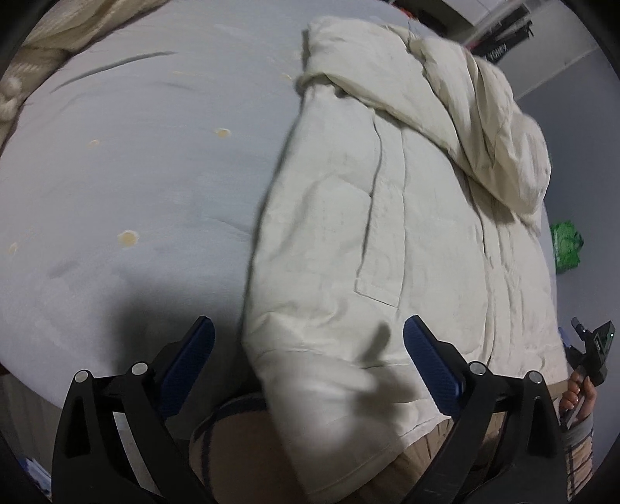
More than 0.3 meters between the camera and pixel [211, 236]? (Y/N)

N

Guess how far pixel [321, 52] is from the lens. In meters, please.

The depth is 0.176 meters.

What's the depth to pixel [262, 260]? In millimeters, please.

Pixel [262, 260] sits about 128 millimeters away.

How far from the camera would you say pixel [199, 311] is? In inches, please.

Close to 4.5 inches.

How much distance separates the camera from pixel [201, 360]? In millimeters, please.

About 87 millimeters from the camera.

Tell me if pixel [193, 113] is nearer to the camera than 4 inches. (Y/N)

N

